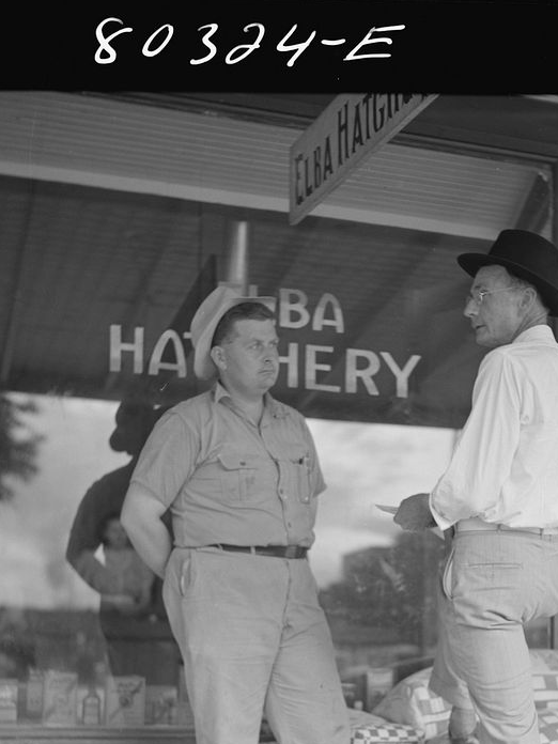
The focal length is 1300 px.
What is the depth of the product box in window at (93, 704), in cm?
438.7
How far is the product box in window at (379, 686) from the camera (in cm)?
477.7
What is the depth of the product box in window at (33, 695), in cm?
430.9
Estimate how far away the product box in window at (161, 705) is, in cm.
443.8
